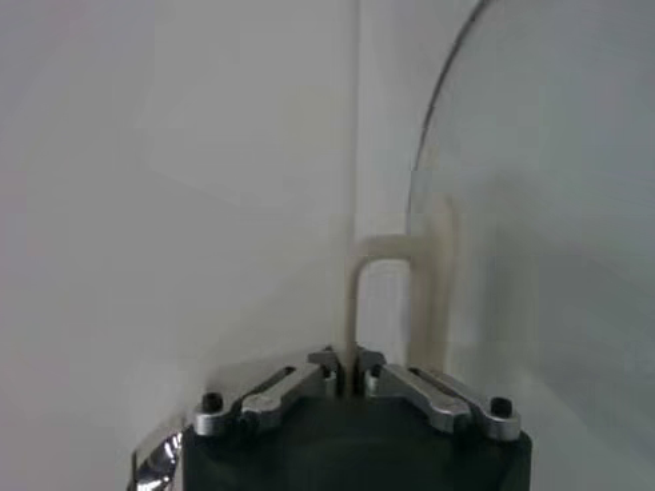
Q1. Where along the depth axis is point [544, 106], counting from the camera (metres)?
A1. 0.171 m

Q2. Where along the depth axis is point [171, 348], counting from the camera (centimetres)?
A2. 56.2 cm

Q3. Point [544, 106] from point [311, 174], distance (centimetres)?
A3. 36.5 cm

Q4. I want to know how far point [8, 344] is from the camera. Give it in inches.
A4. 21.0 in

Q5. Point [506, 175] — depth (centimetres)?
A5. 20.3 cm

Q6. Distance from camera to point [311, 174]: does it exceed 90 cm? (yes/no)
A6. no

